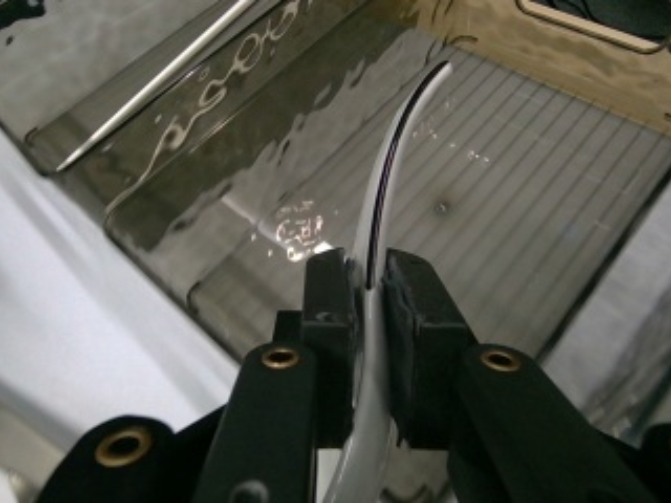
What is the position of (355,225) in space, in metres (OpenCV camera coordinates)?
(0.010, -0.014, 0.247)

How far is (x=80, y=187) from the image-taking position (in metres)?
0.20

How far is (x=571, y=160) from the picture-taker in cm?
25.3

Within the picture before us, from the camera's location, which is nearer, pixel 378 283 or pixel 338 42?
pixel 378 283

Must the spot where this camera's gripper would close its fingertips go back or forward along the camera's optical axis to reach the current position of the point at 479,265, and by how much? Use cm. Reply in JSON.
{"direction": "forward", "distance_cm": 11.6}

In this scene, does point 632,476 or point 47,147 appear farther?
point 47,147

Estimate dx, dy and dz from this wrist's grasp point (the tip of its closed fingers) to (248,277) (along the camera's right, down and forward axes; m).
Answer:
(-0.051, 0.007, 0.127)

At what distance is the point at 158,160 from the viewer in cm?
22.0

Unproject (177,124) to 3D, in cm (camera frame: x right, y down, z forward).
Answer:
(-7.7, -6.1, 21.7)

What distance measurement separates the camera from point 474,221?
0.790 feet

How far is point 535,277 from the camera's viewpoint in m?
0.22

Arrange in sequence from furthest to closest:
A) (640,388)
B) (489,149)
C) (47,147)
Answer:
(47,147) → (489,149) → (640,388)

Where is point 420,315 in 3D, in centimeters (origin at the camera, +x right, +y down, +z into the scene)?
(1.4, 1.1, 7.6)

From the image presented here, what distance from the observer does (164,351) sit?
226mm

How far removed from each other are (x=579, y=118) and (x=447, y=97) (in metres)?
0.08

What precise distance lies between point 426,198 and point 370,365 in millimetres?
177

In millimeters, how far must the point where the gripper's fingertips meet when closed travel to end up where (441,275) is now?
125

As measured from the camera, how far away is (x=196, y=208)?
26.4cm

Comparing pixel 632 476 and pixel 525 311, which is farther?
pixel 525 311

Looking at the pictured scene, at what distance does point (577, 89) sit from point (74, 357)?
321 millimetres

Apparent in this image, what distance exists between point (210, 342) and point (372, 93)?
0.18m

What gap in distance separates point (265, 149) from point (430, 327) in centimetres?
21.7

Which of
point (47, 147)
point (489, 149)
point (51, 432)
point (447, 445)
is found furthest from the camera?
point (47, 147)

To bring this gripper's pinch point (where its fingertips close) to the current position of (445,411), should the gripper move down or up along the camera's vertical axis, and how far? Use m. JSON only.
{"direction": "down", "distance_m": 0.020}

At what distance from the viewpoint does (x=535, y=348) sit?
0.21 metres

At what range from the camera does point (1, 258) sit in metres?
0.27

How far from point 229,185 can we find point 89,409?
0.457 feet
